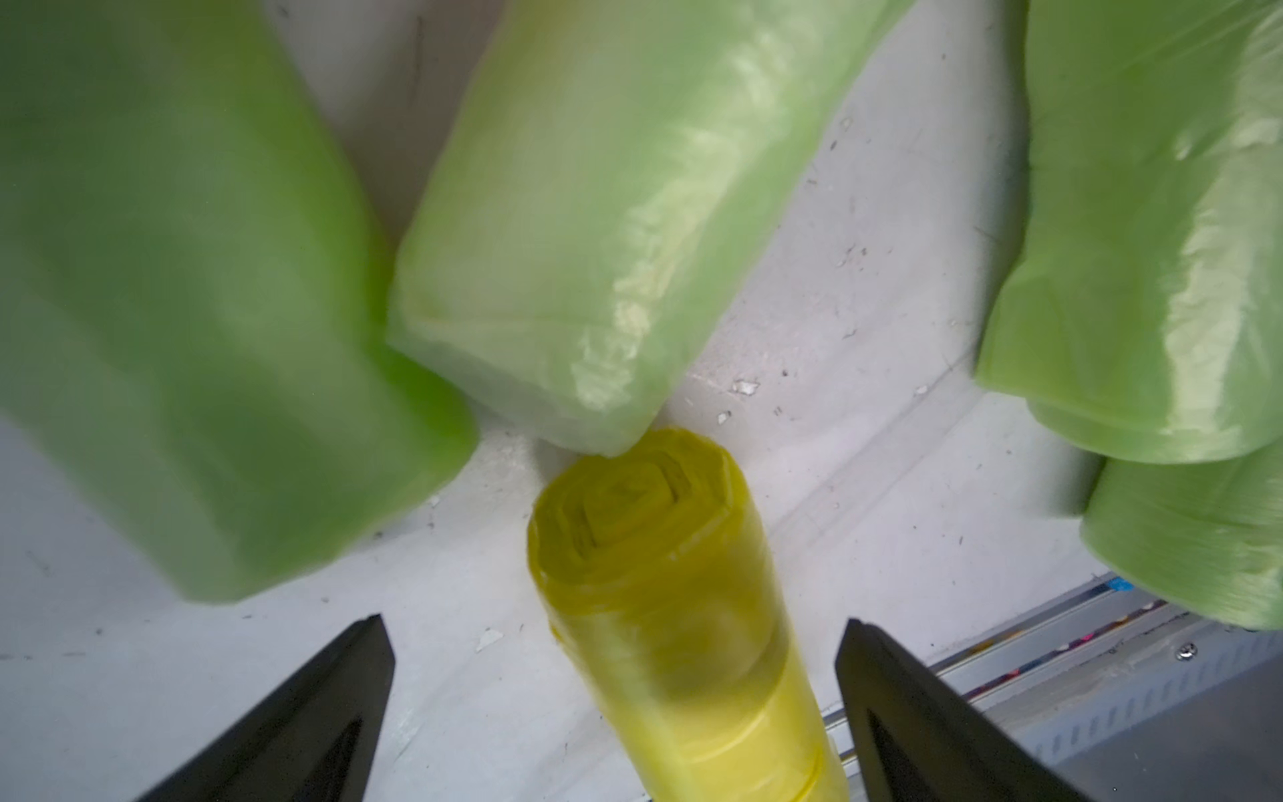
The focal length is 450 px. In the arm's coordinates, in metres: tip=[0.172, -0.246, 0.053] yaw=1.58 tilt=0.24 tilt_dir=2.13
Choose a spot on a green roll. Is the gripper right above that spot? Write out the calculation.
Green roll: pixel (1133, 335)
Going straight down, the gripper lands at: (636, 648)
Offset right in the picture ≈ 0.112 m
Offset up in the picture ≈ 0.057 m
Picture right, in the arm's axes = (cos(yaw), sin(yaw)) = (cos(1.58), sin(1.58)) = (-0.009, 1.000)
Picture up, in the arm's axes = (-sin(yaw), cos(yaw)) = (-1.000, -0.009)
Move = offset right × picture right + offset up × picture up = 0.112 × (-0.009, 1.000) + 0.057 × (-1.000, -0.009) = (-0.058, 0.111) m
New position = tip + move = (0.172, -0.246) + (-0.058, 0.111) = (0.114, -0.135) m
Length of the move = √((-0.058)² + 0.111²) = 0.125 m
Lined up (within 0.02 m)? 0.125 ≥ 0.02, so no
